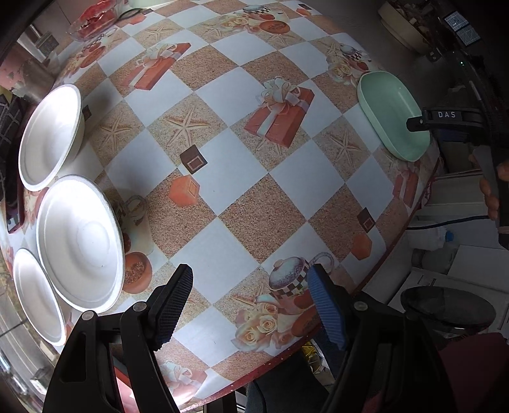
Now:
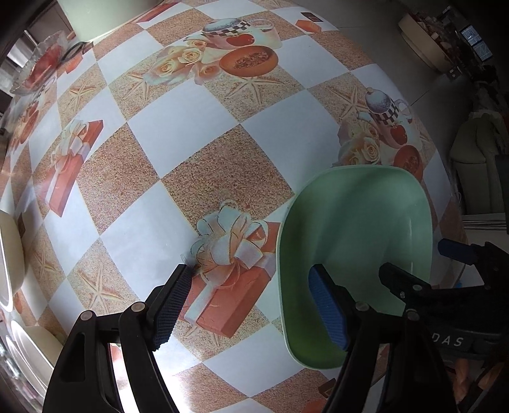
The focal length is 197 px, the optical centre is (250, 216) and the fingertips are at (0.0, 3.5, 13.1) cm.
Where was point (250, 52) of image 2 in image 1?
[274, 23]
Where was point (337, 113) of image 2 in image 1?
[324, 52]
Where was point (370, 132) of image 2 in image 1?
[344, 61]
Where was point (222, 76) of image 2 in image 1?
[262, 32]
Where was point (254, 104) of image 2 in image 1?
[282, 44]
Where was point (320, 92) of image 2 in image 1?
[314, 43]
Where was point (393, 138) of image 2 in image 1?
[359, 66]
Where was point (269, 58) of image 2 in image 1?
[285, 26]
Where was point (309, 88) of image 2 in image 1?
[308, 41]
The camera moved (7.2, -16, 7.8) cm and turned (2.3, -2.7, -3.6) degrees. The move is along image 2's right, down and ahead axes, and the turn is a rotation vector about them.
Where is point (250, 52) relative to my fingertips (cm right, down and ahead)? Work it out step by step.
Match in image 1: (274, 23)
Lens distortion: too large to triangulate
Depth ≈ 13.9 cm
Right of the camera ≈ 0.0 cm
Down from the camera ≈ -15.6 cm
From the fingertips = (right, down, depth) − fingertips = (0.0, -15.6, 13.9) − (0.0, 3.5, 13.1) = (0.0, -19.1, 0.8) cm
Between the fingers? no
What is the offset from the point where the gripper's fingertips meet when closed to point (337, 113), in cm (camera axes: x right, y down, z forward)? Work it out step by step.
Match in image 1: (324, 52)
Lens distortion: too large to triangulate
Depth ≈ 14.3 cm
Right of the camera ≈ 7.6 cm
Down from the camera ≈ -9.0 cm
From the fingertips = (right, down, depth) − fingertips = (7.6, -9.0, 14.3) − (0.0, 3.5, 13.1) = (7.6, -12.5, 1.2) cm
Between the fingers? no
